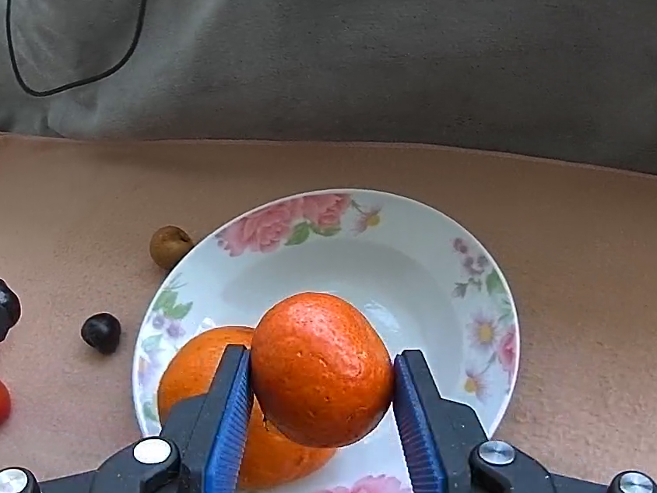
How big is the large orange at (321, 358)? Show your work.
True size ≈ 3.8 cm
Endpoints: (321, 293), (321, 447)
Size in pixels = 447 - 293 = 154 px
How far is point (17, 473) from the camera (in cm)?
6.4
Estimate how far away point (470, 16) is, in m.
0.222
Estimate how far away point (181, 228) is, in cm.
31.6
